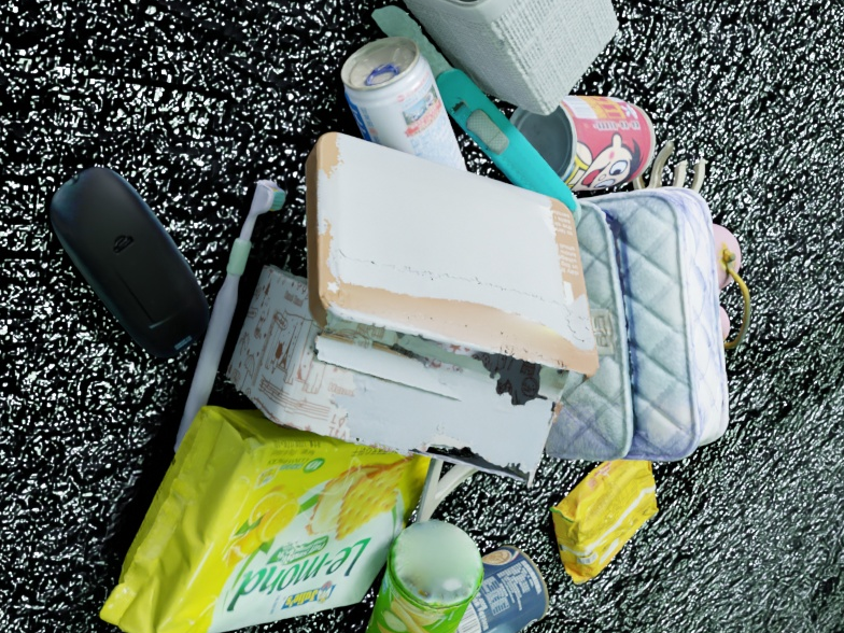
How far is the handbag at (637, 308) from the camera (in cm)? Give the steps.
Edge pixels: (644, 189), (638, 460)
Real span across the line of sight ≈ 19.5 cm
Span in pixels = √((644 − 638)² + (460 − 189)²) = 271 px
Focal length ≈ 990 px
Depth = focal length × real span ÷ span in pixels = 990 × 19.5 ÷ 271 = 71.2 cm
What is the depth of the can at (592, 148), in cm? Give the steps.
Edge pixels: (515, 126), (653, 126)
Real span across the line of sight ≈ 9.9 cm
Span in pixels = 653 − 515 = 138 px
Depth = focal length × real span ÷ span in pixels = 990 × 9.9 ÷ 138 = 71.0 cm
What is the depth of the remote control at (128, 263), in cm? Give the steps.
Edge pixels: (69, 179), (191, 343)
Real span across the line of sight ≈ 11.6 cm
Span in pixels = √((191 − 69)² + (343 − 179)²) = 204 px
Depth = focal length × real span ÷ span in pixels = 990 × 11.6 ÷ 204 = 56.3 cm
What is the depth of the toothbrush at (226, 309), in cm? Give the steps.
Edge pixels: (274, 181), (175, 448)
Real span across the line of sight ≈ 17.8 cm
Span in pixels = √((274 − 175)² + (448 − 181)²) = 285 px
Depth = focal length × real span ÷ span in pixels = 990 × 17.8 ÷ 285 = 61.8 cm
